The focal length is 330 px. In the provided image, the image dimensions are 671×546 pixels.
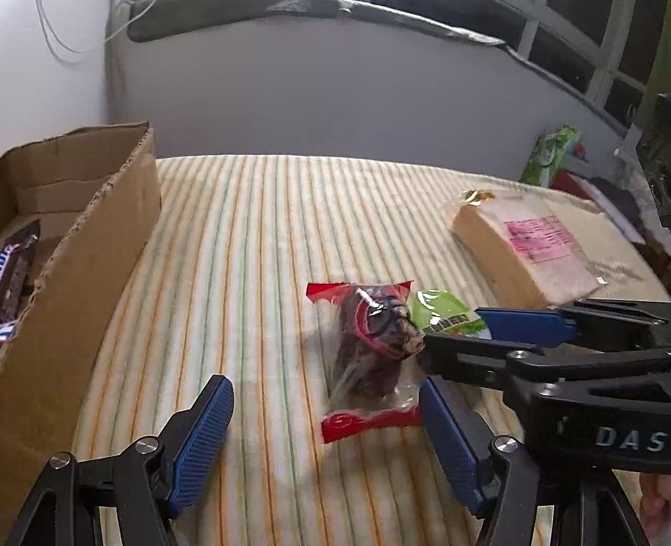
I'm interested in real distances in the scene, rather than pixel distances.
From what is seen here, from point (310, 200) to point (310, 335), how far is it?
114 mm

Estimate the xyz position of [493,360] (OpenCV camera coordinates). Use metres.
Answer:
(0.057, 0.030, 0.103)

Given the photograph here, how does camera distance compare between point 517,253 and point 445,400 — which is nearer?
point 445,400

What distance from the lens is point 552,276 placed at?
169 millimetres

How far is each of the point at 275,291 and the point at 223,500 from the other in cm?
10.3

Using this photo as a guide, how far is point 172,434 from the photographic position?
0.075m

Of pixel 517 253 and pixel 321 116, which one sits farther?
pixel 321 116

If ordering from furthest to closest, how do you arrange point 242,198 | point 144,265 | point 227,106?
point 227,106
point 242,198
point 144,265

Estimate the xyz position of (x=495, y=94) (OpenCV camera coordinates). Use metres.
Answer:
(0.397, -0.449, 0.646)

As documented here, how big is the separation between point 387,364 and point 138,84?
696 mm

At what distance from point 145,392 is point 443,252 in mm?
194

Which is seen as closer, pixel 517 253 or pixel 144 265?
pixel 144 265

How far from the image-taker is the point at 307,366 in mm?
136

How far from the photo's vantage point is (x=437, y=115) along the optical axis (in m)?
0.680

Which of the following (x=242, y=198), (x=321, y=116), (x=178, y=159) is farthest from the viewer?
(x=321, y=116)

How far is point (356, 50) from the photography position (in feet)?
1.787

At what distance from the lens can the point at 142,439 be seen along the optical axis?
0.069 m

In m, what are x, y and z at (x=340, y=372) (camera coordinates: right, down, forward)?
(0.002, 0.040, 0.127)

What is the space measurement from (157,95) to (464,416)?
71.7 cm

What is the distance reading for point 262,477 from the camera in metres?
0.098

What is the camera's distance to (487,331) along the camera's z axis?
0.488ft

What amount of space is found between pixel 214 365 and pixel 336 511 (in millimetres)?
78

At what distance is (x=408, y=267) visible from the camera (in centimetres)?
19.4
